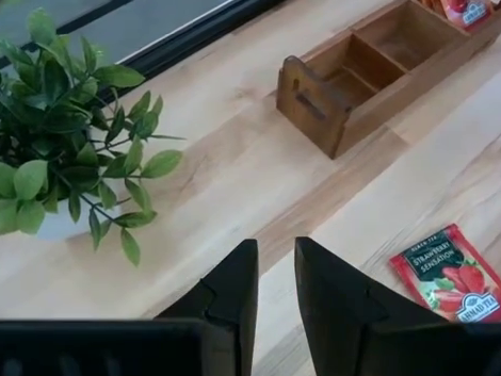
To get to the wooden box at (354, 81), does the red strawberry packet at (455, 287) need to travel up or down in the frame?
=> Up
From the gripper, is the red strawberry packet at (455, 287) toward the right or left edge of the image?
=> Right
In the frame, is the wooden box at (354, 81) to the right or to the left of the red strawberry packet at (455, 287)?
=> Left
